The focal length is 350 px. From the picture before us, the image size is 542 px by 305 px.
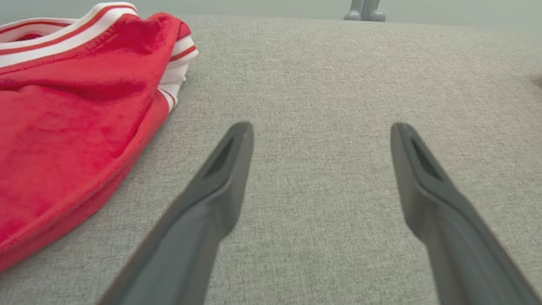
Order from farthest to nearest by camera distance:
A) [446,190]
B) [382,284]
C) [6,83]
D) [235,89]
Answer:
[235,89], [6,83], [382,284], [446,190]

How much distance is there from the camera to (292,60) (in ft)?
0.984

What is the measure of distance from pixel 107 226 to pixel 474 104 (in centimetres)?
27.6

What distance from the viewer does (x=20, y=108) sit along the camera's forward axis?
196 mm

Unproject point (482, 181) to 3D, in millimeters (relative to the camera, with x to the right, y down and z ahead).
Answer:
(139, 20, 215)

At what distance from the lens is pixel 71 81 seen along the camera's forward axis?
207 mm

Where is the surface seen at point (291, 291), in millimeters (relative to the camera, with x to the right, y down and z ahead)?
(10, 65, 169)

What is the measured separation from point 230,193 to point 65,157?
14.8 centimetres

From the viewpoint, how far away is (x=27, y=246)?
16.1cm

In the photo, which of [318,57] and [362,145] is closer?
[362,145]

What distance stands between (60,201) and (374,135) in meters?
0.188

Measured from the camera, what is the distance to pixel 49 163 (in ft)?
0.633

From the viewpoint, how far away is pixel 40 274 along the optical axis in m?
0.169

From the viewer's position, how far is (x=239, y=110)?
24.8cm

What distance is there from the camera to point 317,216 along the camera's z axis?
0.194 meters

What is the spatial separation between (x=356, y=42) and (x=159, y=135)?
21.6cm

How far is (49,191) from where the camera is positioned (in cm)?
18.3

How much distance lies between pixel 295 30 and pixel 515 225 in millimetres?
264

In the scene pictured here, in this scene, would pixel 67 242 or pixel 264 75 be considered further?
pixel 264 75

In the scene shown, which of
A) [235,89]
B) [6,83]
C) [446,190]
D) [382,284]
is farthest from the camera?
[235,89]

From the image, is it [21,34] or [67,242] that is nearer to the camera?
[67,242]

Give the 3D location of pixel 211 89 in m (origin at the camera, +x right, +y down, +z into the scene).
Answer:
(-0.044, -0.048, 0.263)

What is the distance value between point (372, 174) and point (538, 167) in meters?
0.127
